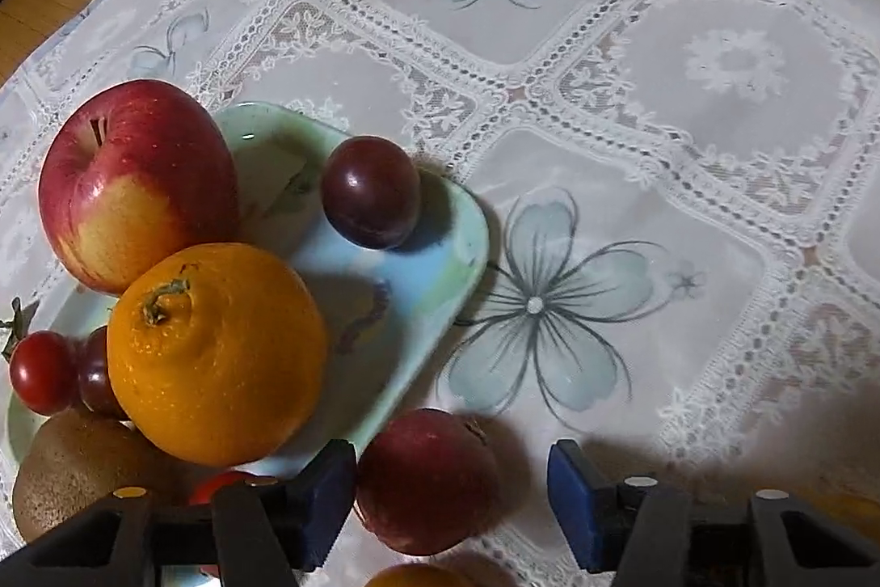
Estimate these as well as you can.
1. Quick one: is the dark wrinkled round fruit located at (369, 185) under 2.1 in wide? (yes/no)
Yes
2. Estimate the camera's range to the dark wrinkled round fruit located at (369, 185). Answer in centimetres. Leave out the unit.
18.7
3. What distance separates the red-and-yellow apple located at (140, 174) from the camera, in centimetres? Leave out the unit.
16.0
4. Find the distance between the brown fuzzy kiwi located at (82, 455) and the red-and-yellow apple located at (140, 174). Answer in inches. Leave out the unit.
3.4
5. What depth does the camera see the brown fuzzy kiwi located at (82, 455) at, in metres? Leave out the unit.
0.155
